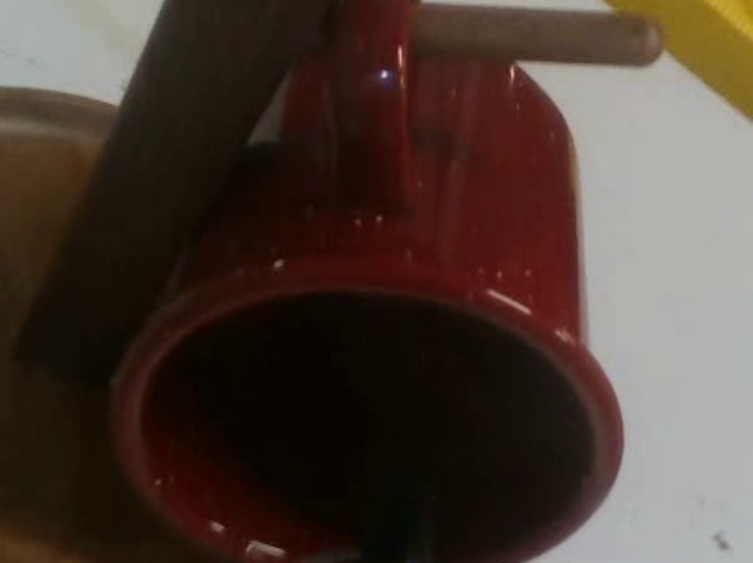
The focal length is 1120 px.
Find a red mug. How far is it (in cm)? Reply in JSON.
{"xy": [365, 339], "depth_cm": 27.9}
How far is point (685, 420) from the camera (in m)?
0.398
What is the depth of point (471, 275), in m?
0.190
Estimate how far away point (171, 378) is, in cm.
23.8
